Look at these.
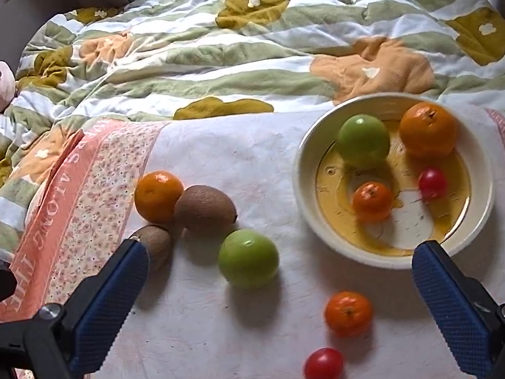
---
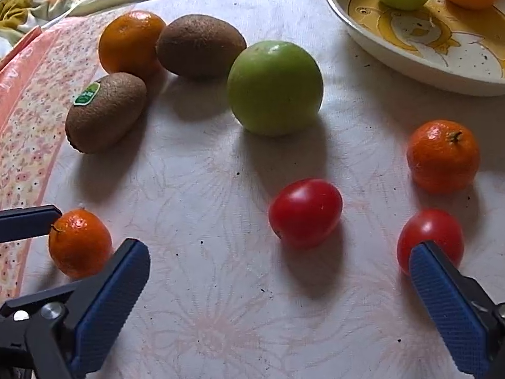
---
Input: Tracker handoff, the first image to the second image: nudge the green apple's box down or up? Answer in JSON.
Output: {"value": "up"}
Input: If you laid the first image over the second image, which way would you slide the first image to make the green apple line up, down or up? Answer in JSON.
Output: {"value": "up"}
